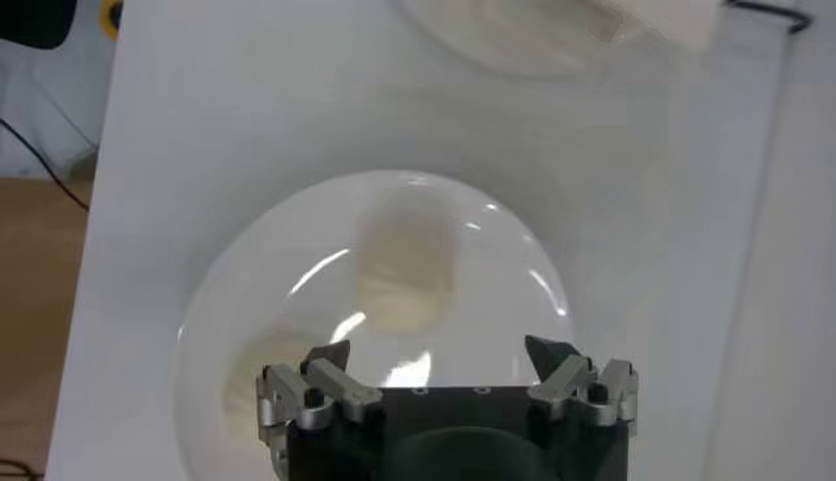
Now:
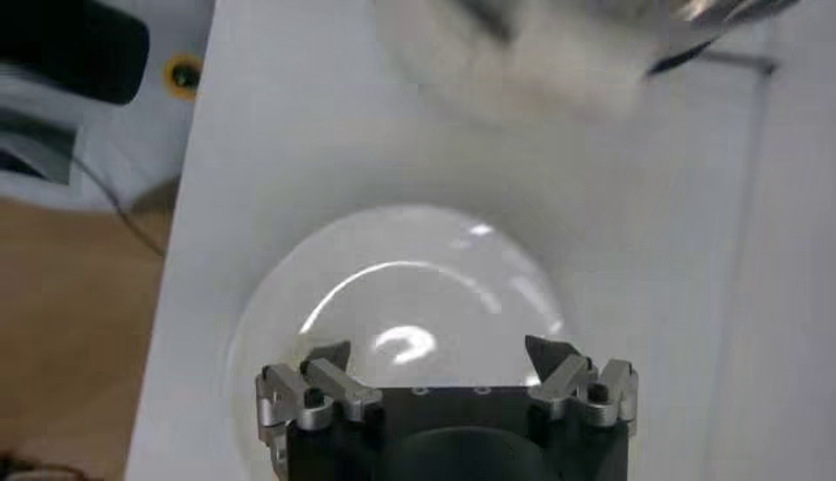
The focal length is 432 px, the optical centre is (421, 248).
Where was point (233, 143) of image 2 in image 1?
[171, 90]
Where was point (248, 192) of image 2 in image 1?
[194, 154]
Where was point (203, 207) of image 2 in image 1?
[134, 172]
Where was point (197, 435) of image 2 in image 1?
[137, 452]
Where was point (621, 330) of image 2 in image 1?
[627, 316]
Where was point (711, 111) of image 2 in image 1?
[733, 72]
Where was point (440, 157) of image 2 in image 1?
[431, 116]
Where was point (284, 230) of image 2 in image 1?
[240, 202]
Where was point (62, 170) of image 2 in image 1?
out of view
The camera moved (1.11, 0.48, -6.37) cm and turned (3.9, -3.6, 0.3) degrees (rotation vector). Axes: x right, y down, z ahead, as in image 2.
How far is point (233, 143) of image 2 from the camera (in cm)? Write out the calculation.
Same point in image 1: (171, 90)
Lens distortion: small
Without the rotation = (171, 90) rotated by (-3.9, 3.6, -0.3) degrees = (210, 128)
Disparity in x = 210 - 233 = -23 px
Pixels from centre = 210 - 421 = -211 px
Depth = (focal length × move right - pixels from centre × move ahead) / disparity = (432 × 1.11 - (-211) × (-6.37)) / (-23) = (479.52 - 1344.07) / (-23) = -864.55 / (-23) = 37.6 cm
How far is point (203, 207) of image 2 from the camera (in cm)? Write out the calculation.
Same point in image 1: (134, 172)
Lens distortion: small
Without the rotation = (134, 172) rotated by (-3.9, 3.6, -0.3) degrees = (174, 206)
Disparity in x = 174 - 203 = -29 px
Pixels from centre = 174 - 421 = -247 px
Depth = (focal length × move right - pixels from centre × move ahead) / disparity = (432 × 1.11 - (-247) × (-6.37)) / (-29) = (479.52 - 1573.39) / (-29) = -1093.87 / (-29) = 37.7 cm
